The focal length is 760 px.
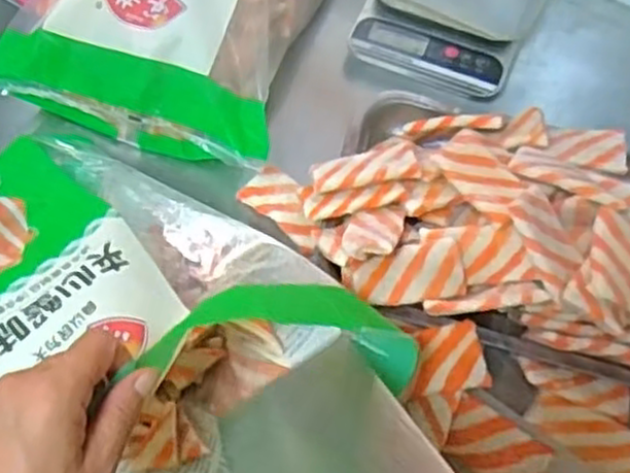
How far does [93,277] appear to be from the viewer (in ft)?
1.603

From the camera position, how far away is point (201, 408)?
22.25 inches

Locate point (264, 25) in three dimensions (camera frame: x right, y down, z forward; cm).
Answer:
(-4.5, -18.6, 65.1)

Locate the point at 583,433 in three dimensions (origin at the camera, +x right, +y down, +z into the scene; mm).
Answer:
(187, 137, 596)

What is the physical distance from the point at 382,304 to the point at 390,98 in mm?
199

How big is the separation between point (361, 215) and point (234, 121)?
13.2cm

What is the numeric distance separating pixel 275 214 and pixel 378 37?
0.692 feet

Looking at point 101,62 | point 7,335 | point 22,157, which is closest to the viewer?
point 7,335

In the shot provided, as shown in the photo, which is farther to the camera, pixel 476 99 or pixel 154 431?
pixel 476 99

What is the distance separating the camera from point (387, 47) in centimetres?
71.8

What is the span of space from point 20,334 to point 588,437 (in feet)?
1.325

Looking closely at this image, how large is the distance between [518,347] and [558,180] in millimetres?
127

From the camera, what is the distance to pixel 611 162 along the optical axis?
638 millimetres

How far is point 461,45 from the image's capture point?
727 millimetres

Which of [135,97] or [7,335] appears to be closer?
[7,335]

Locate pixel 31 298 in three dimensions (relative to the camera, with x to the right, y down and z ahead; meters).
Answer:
(-0.188, 0.041, 0.488)

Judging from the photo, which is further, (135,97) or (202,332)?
(135,97)

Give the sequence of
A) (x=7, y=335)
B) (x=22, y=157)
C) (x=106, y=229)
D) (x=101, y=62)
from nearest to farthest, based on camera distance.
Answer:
1. (x=7, y=335)
2. (x=106, y=229)
3. (x=22, y=157)
4. (x=101, y=62)

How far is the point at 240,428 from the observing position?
1.606 ft

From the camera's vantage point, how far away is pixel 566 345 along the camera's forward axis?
580 mm

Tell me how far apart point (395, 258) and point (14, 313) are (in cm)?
28.1

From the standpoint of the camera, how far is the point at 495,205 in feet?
1.965

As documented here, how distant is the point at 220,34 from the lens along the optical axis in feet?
2.122
